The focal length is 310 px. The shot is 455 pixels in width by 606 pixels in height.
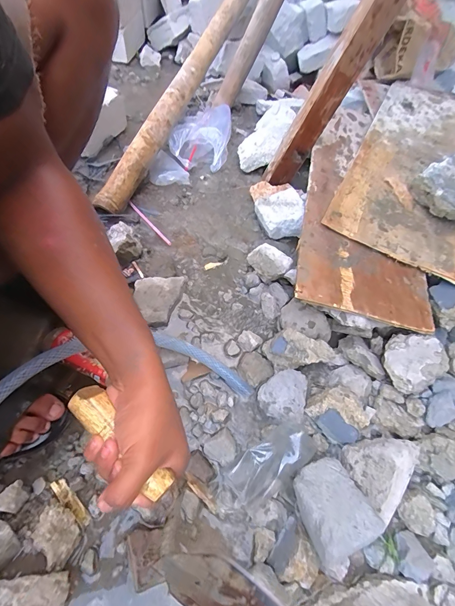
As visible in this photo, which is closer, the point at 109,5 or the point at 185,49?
the point at 109,5

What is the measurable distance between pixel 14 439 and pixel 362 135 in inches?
38.92

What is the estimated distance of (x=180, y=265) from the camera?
2.097 feet

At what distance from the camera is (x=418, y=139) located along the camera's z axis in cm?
83.2

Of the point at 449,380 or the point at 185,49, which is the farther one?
the point at 185,49

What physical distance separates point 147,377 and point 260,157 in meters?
0.736

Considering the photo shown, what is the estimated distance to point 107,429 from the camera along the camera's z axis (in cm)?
26.0

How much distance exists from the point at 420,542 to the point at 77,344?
1.808 feet

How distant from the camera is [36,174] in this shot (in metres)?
0.266

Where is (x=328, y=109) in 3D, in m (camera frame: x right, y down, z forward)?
(0.234, -0.453, 0.730)

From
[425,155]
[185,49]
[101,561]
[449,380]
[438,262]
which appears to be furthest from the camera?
[185,49]

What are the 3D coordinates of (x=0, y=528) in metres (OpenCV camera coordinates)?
(-0.270, 0.267, 0.351)

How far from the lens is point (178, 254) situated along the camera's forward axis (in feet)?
2.155

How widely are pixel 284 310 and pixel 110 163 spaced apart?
0.648 m

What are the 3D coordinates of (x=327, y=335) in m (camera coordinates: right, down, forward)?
(0.183, 0.061, 0.573)

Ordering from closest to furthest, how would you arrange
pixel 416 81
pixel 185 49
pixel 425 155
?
1. pixel 425 155
2. pixel 416 81
3. pixel 185 49

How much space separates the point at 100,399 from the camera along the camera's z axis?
0.274 metres

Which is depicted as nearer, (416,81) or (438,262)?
(438,262)

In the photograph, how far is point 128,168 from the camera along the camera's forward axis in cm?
73.4

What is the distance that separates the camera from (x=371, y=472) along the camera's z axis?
1.460 ft

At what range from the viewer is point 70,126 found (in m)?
0.341

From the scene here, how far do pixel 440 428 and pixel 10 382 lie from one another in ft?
2.045

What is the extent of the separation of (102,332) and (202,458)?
0.270 meters
